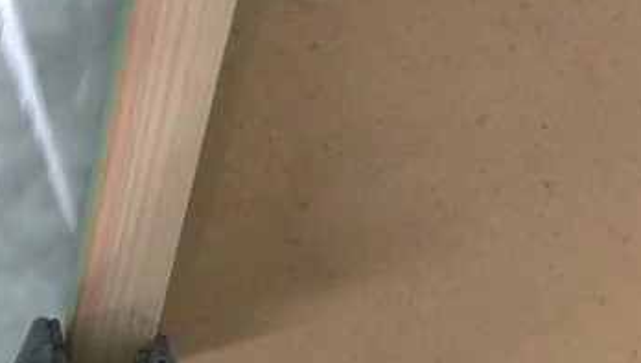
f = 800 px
(1) In three-dimensional space, how far apart are the point at <544, 13> and the point at <437, 288> (inches)? Round it. Just the number.
Solution: 2
(2) When you look at this picture and think about how far things are from the camera, which would you say is nearer, the point at <623, 146> or the point at <50, 133>?
Solution: point at <50, 133>
(3) What distance is the point at <437, 288> from the camera at (inches)? Round it. Just the number.
Solution: 7
(4) how far is it the point at <581, 54> to the point at <430, 76>
Answer in inches. Round it. Just the number.
Solution: 1
(5) Determine whether the point at <573, 72> is located at a distance greater than 9 inches from the camera.
Solution: no
(6) Can you tell how far the point at <544, 13> is from the camera (inches)? Round it. Just the number.
Solution: 6
